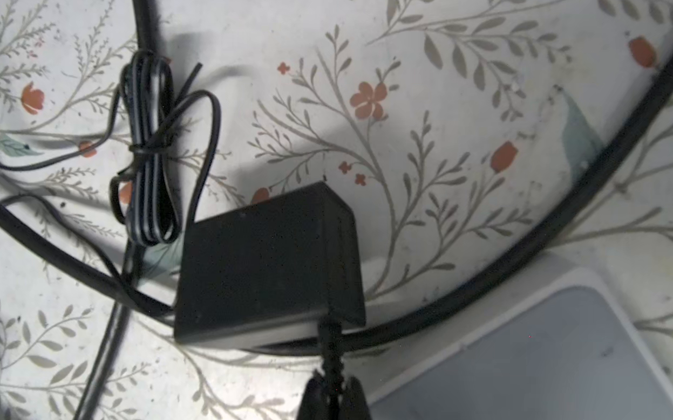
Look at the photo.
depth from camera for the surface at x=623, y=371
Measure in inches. about 3.8in
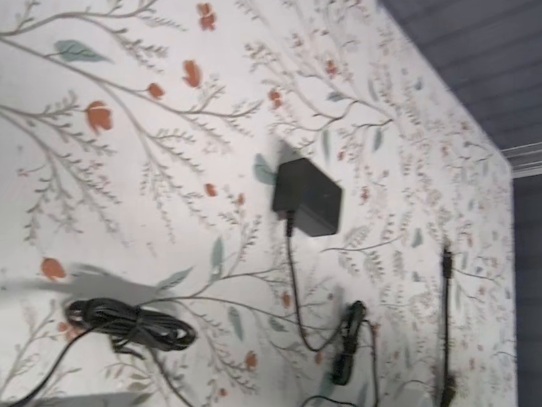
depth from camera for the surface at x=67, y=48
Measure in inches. about 8.0in
